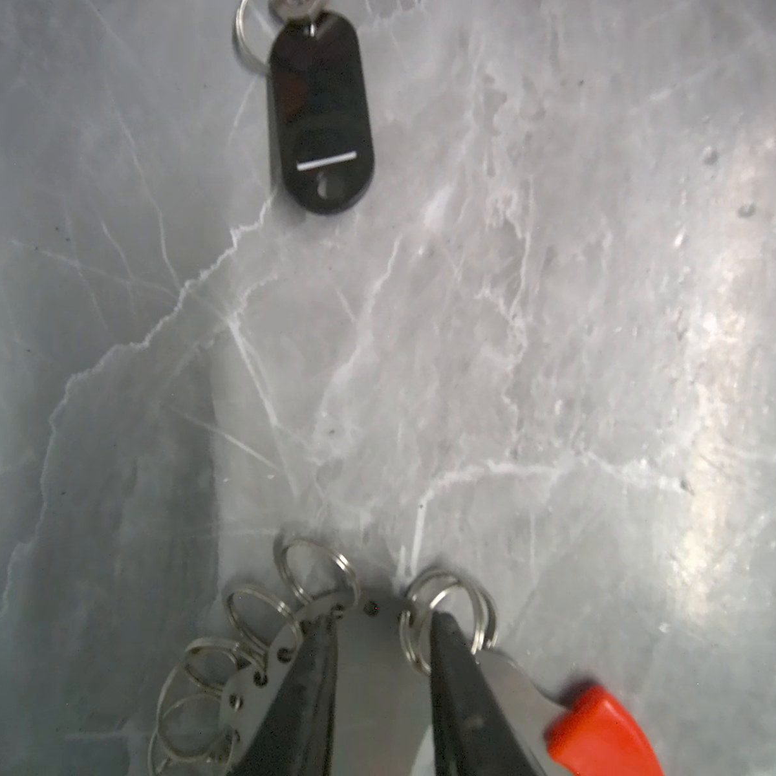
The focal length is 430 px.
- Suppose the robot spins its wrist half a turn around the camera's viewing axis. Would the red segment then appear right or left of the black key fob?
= left
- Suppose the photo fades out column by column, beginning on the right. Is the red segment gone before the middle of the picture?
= yes
